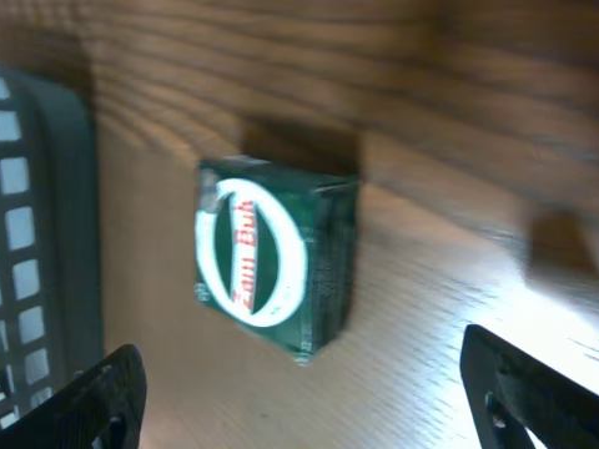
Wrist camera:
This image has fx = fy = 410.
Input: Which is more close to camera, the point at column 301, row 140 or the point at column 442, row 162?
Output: The point at column 442, row 162.
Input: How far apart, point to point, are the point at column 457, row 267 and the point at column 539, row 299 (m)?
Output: About 0.023 m.
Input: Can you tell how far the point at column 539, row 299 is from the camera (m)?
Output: About 0.110 m.
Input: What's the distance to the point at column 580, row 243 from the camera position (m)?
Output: About 0.102 m.
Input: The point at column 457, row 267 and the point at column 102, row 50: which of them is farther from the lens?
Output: The point at column 102, row 50.
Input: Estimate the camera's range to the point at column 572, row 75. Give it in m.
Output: About 0.096 m.
